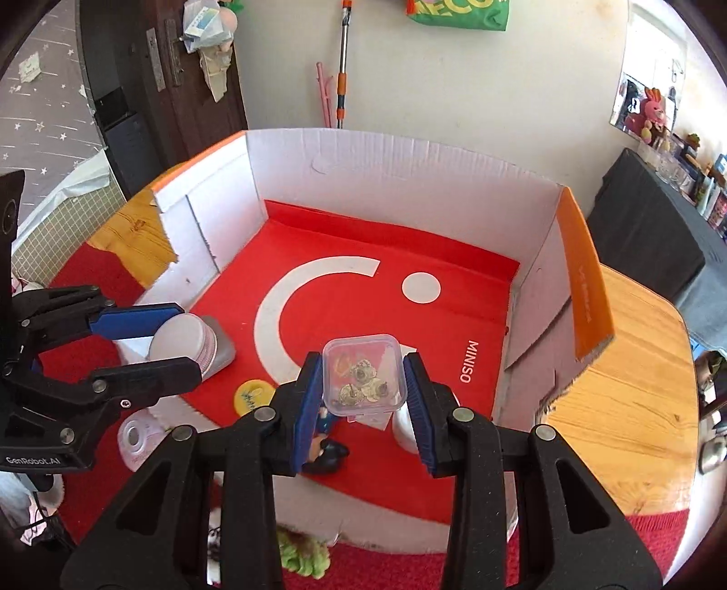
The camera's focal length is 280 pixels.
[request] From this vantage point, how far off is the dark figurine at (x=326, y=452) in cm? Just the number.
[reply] 13.5
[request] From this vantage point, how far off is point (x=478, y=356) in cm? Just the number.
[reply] 18.5
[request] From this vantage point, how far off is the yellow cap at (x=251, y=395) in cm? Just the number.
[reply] 16.1
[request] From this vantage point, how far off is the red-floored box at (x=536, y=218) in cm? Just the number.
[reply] 16.7
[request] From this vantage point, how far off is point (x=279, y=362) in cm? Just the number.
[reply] 19.1
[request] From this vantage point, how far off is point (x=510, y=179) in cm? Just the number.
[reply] 15.8
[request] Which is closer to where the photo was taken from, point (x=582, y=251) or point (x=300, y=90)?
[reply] point (x=582, y=251)
